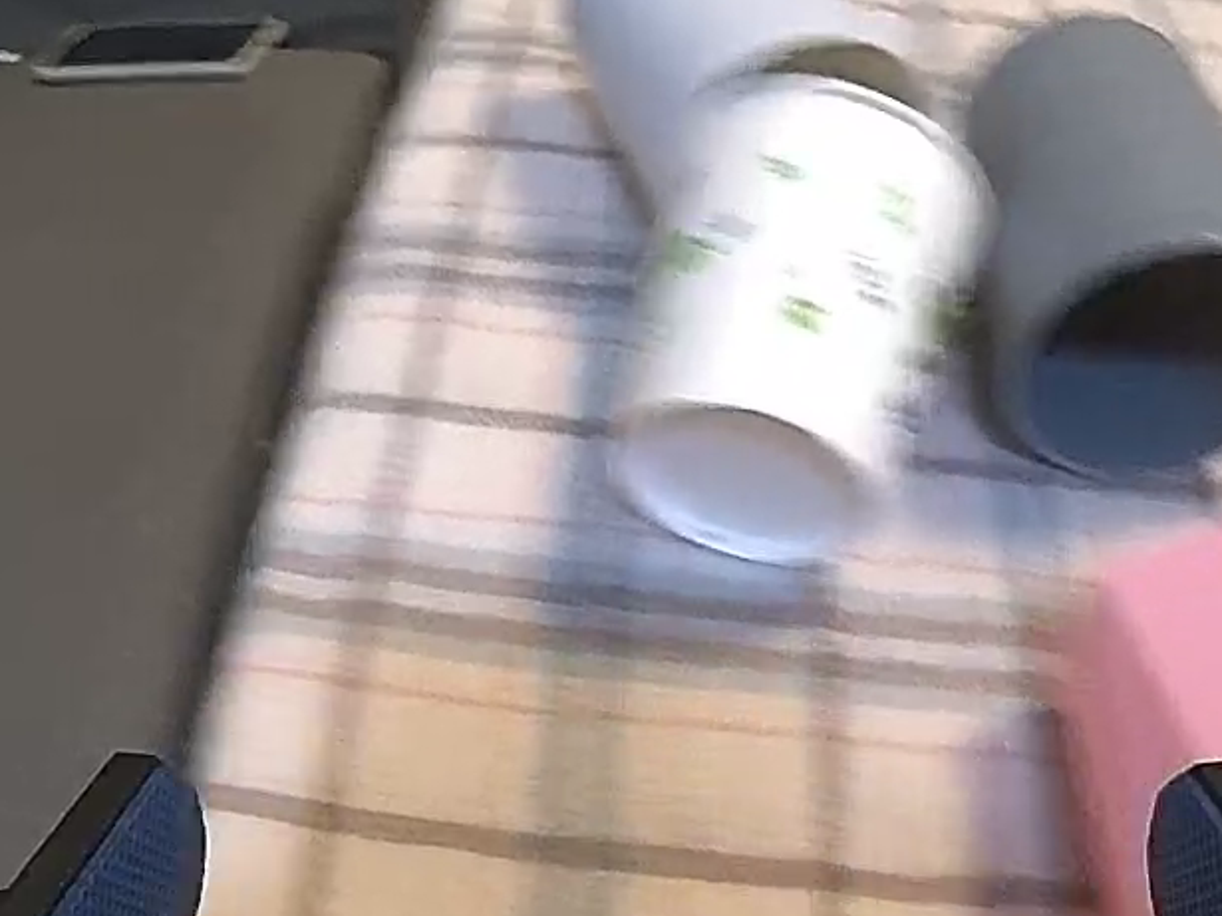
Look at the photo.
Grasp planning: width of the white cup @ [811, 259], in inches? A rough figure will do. I'd say 2 inches.
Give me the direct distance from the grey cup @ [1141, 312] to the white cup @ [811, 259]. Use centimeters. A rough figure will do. Estimated: 11 centimeters.
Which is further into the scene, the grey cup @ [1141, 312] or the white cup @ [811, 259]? It's the grey cup.
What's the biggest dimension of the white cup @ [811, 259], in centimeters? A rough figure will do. Somewhere around 10 centimeters.
